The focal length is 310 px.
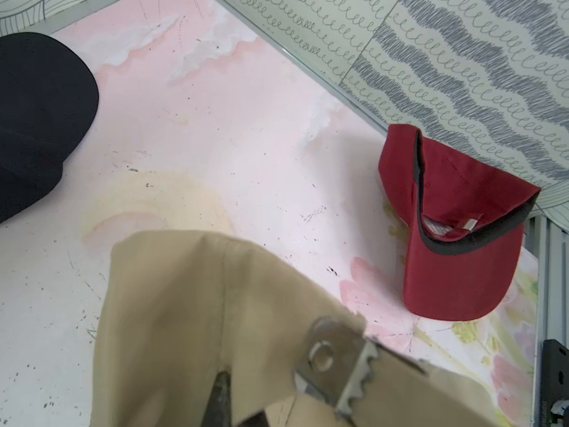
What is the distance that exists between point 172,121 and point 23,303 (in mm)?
234

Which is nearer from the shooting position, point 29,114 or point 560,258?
point 29,114

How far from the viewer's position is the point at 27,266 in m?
0.235

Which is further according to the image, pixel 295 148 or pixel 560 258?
pixel 560 258

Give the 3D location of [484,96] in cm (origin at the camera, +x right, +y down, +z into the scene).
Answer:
(28.9, -16.2, 51.3)

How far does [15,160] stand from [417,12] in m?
0.529

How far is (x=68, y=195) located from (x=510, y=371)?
53.5 centimetres

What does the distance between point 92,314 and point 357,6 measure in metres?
0.535

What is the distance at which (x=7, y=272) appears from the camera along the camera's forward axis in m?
0.226

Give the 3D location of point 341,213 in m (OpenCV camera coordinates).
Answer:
(0.069, 0.000, 0.412)

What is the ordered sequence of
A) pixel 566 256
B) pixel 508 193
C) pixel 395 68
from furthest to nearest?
pixel 566 256, pixel 395 68, pixel 508 193

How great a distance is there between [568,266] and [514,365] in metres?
0.230

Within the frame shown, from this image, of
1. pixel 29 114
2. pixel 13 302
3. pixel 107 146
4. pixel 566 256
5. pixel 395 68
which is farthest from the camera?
pixel 566 256

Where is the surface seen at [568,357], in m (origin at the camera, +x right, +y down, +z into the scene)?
(0.355, 0.172, 0.459)

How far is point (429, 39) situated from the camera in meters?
0.493

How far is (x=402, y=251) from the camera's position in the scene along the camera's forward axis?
16.87 inches

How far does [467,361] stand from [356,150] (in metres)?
0.279

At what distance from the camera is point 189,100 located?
38.4cm

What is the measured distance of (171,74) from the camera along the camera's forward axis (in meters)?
0.388

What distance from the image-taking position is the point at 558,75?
46.2 cm

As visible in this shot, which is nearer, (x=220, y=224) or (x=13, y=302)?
(x=13, y=302)

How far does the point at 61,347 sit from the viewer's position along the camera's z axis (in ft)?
0.739

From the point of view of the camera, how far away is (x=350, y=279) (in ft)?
1.232
